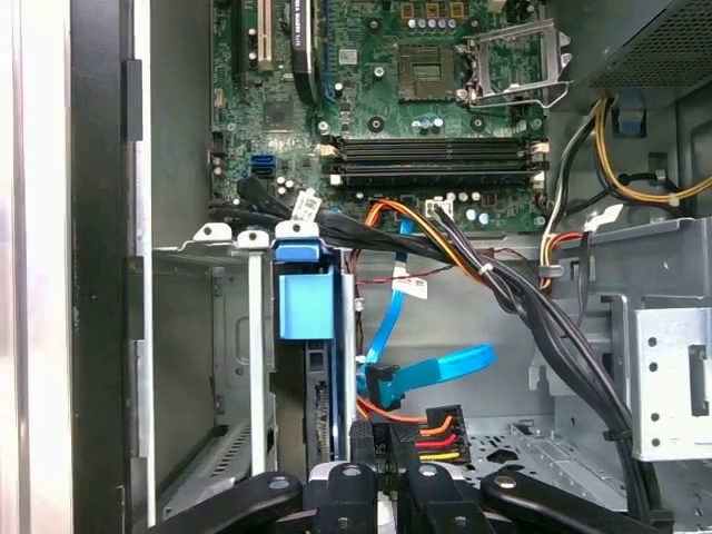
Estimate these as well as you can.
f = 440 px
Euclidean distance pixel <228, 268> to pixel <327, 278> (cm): 17.3
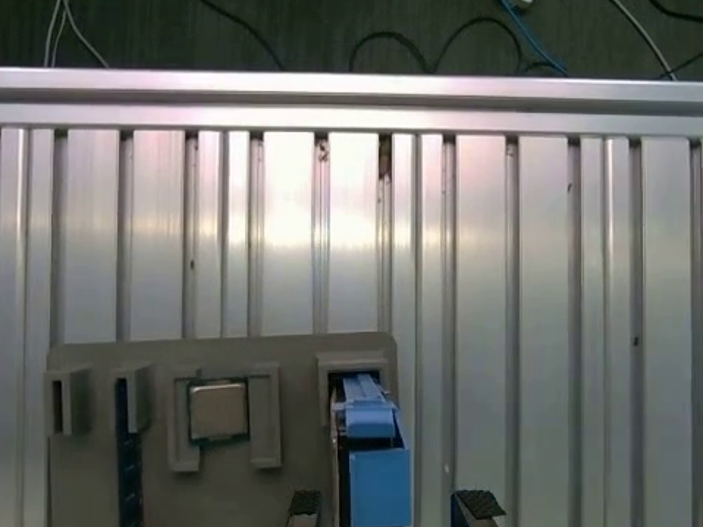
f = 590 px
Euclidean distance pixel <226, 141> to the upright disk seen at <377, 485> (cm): 24.6
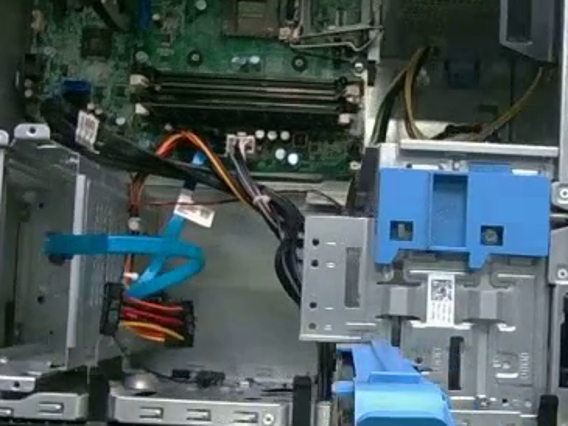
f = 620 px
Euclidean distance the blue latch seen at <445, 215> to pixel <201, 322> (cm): 23.1
